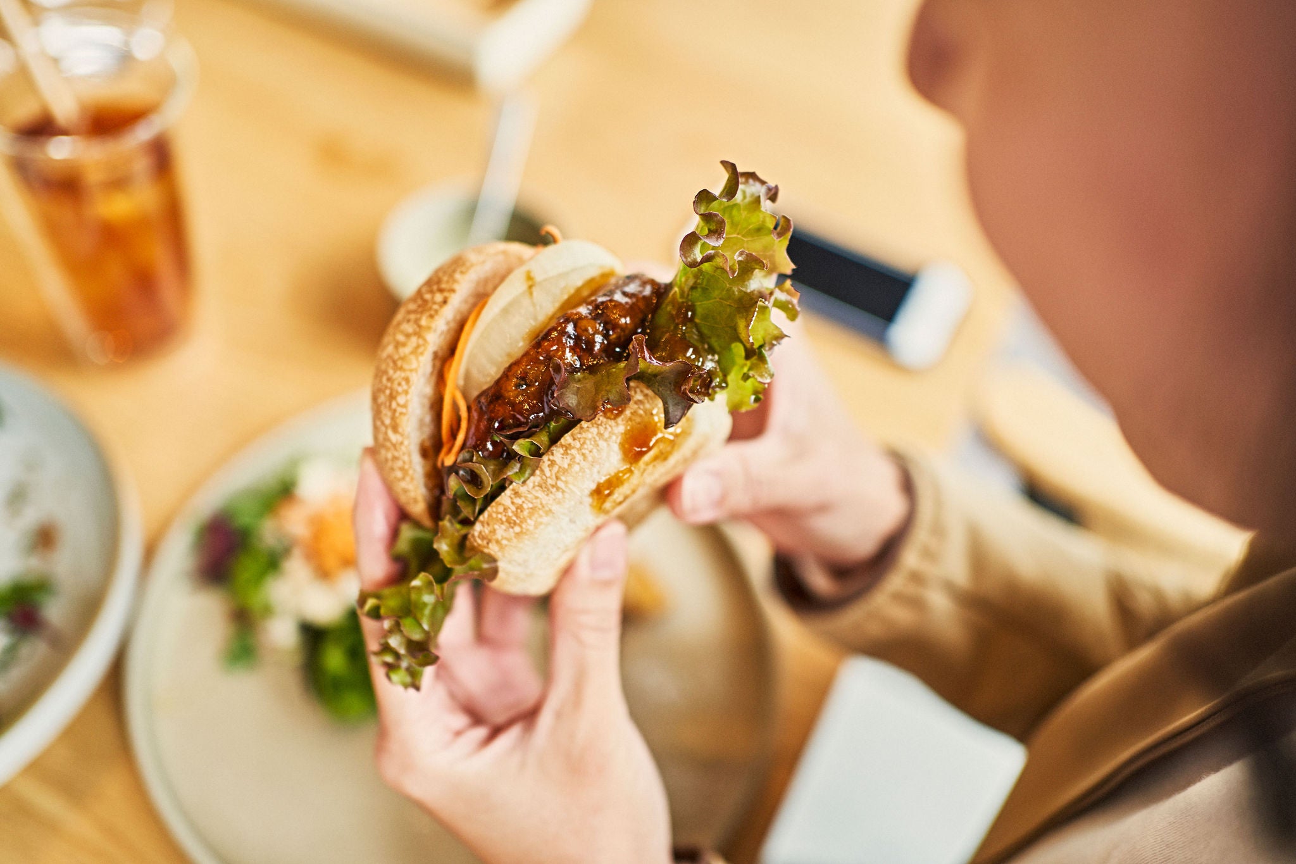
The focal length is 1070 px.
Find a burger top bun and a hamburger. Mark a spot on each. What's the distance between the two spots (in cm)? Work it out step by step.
Burger top bun: at (421, 364), depth ~ 29.2 cm
Hamburger: at (562, 399), depth ~ 27.0 cm
Gap across the image ~ 4.1 cm
Depth gap = 29.2 - 27.0 = 2.2 cm
Straight-line distance = sqrt(gap across the image**2 + depth gap**2) = sqrt(4.1**2 + 2.2**2) = 4.7 cm
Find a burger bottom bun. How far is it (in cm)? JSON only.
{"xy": [590, 486], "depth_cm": 28.6}
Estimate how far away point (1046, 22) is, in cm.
37.1
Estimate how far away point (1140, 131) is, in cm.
33.7
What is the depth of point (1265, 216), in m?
0.291
